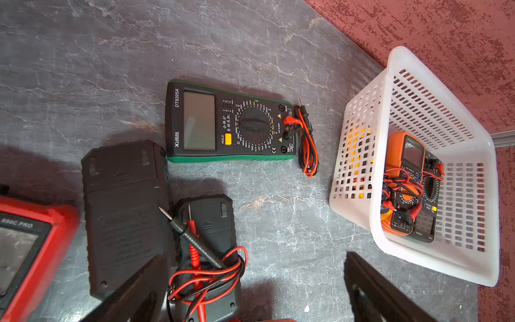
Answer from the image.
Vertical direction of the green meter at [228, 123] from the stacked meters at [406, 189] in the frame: up
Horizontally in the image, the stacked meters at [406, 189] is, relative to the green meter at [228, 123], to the right.
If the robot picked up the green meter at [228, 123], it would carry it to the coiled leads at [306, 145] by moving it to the right in the frame.
